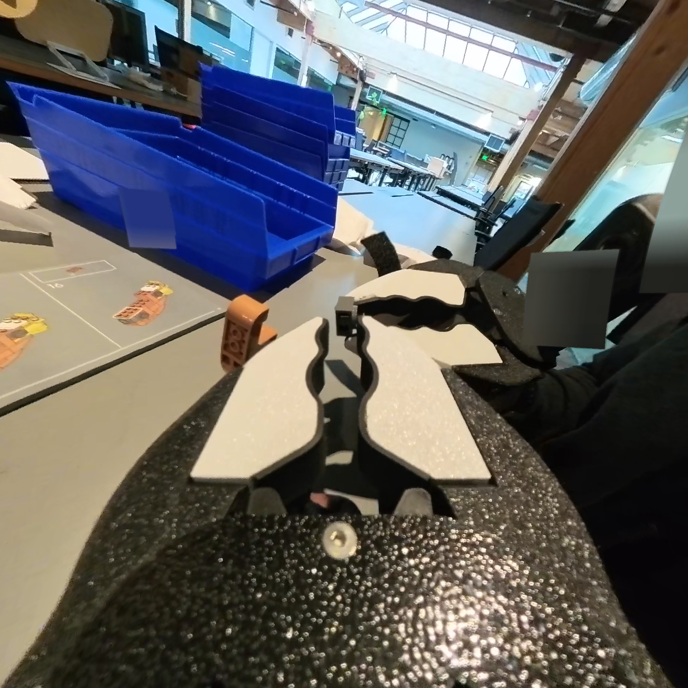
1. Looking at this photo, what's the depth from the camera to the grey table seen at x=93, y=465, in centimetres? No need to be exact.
about 15 centimetres
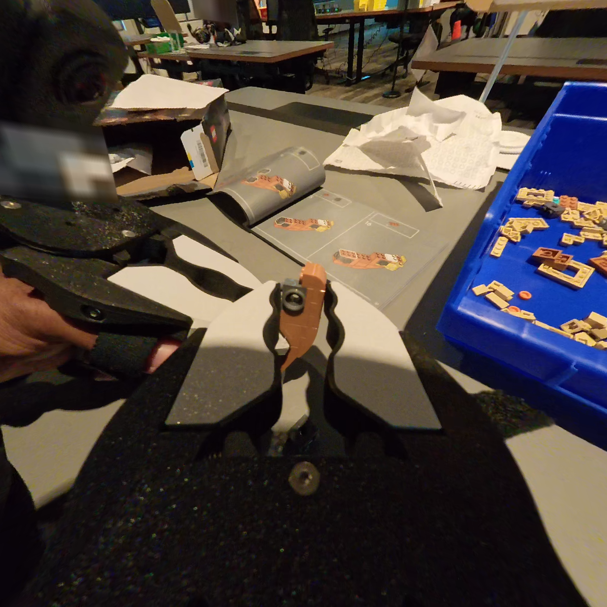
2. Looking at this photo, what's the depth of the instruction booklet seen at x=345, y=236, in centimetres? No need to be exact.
about 28 centimetres
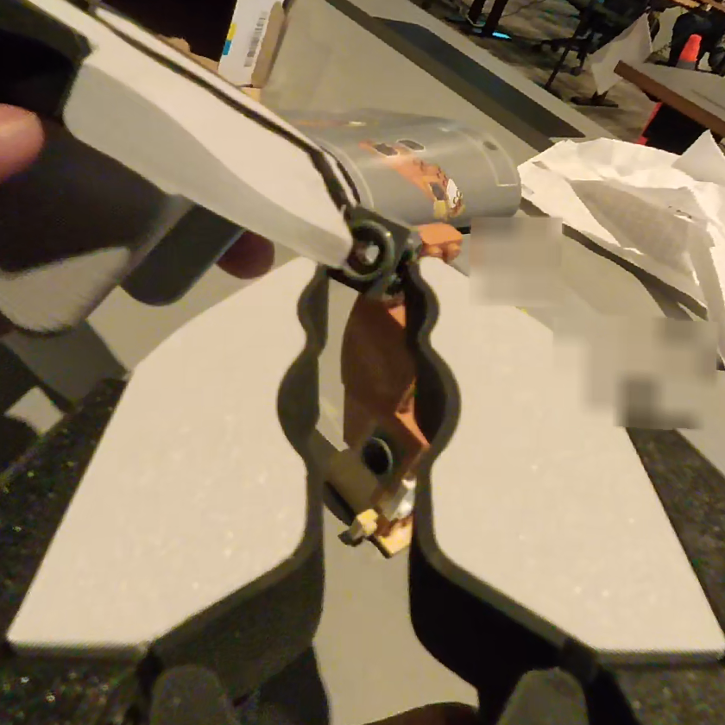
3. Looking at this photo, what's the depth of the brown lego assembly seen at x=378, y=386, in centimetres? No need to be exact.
about 20 centimetres
